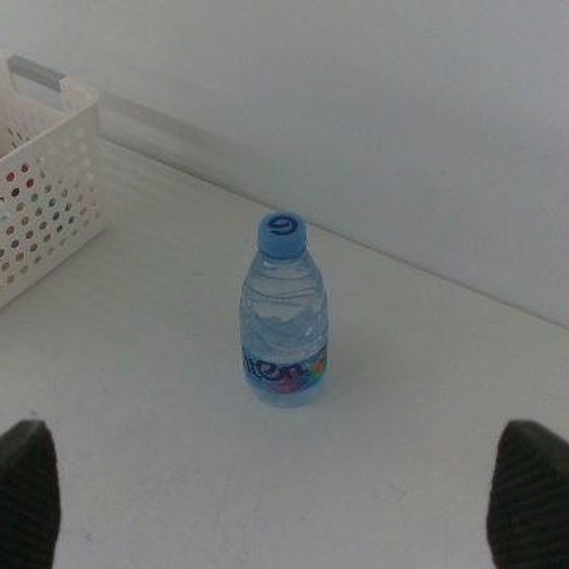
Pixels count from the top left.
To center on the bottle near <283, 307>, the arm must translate right.
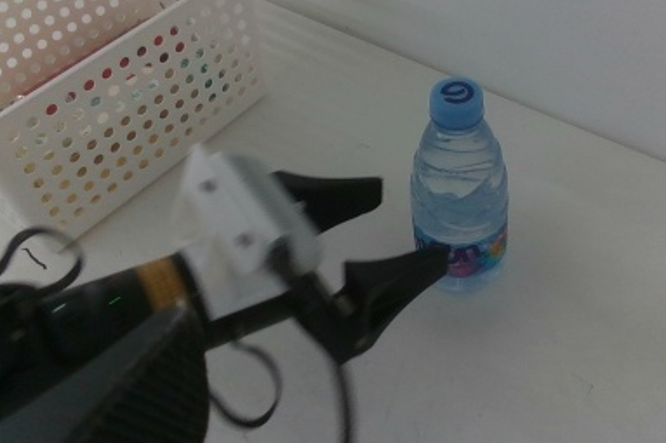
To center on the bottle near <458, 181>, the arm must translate right.
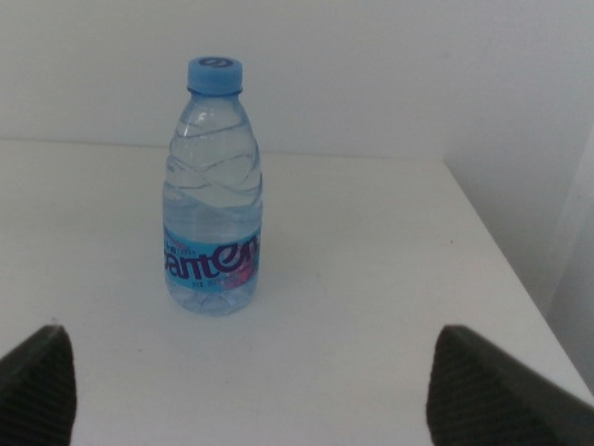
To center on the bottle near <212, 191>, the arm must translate left.
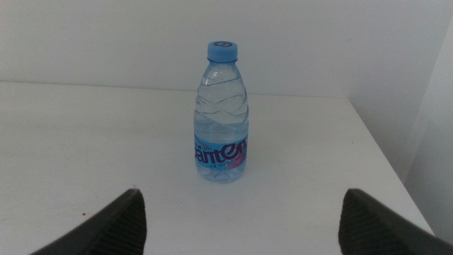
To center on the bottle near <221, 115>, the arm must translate left.
